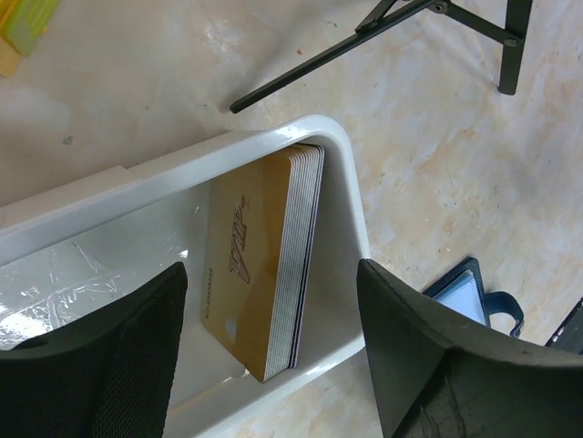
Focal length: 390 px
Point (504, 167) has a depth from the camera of 28.1 centimetres.
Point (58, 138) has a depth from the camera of 14.5 centimetres.
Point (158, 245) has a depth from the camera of 16.9 centimetres.
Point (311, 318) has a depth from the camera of 16.9 centimetres.
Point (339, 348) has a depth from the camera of 15.8 centimetres.
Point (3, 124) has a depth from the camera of 13.6 centimetres.
